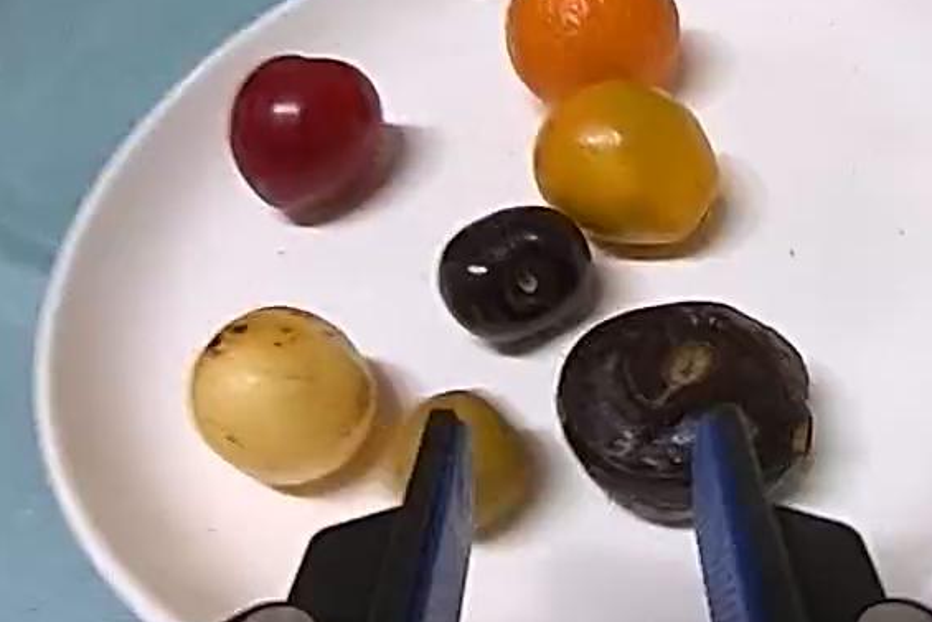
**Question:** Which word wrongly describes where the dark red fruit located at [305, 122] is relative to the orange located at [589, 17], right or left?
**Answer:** right

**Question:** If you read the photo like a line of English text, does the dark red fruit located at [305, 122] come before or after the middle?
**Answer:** before

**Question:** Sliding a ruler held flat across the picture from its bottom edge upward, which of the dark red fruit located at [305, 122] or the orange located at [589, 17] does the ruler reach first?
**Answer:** the dark red fruit

